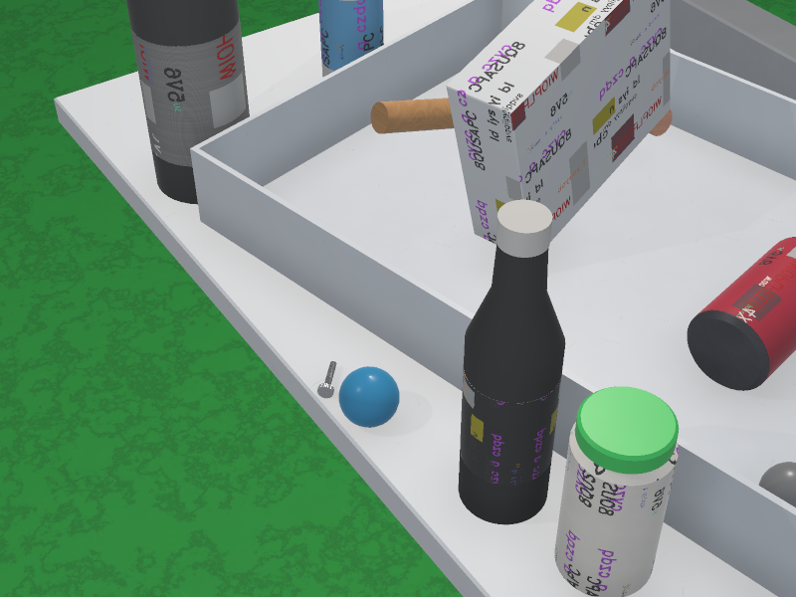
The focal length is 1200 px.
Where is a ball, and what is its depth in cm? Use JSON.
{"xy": [369, 397], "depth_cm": 82.3}
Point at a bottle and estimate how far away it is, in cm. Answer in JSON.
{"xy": [511, 375], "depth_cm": 69.5}
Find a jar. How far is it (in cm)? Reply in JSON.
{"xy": [616, 491], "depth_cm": 67.0}
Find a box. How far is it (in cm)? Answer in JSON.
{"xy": [559, 103], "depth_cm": 87.7}
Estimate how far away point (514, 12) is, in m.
1.201
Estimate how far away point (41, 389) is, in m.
2.143
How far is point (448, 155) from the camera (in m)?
1.097
